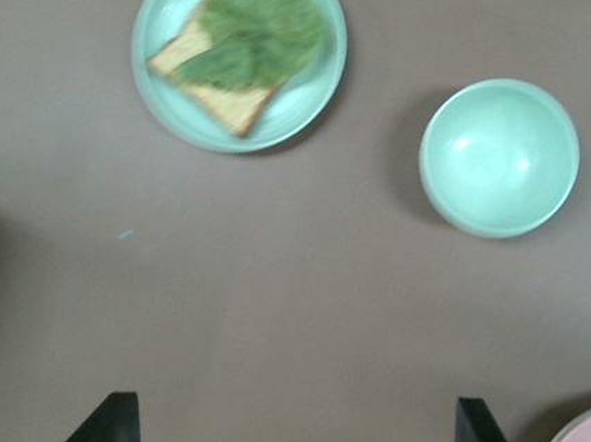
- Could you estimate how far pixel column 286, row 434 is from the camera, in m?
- approx. 0.528 meters
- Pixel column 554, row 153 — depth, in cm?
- approx. 46.6 centimeters
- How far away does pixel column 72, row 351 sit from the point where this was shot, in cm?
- approx. 55.3 centimeters
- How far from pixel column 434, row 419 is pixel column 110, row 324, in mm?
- approx. 334 millimeters
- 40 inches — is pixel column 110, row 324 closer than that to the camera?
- yes
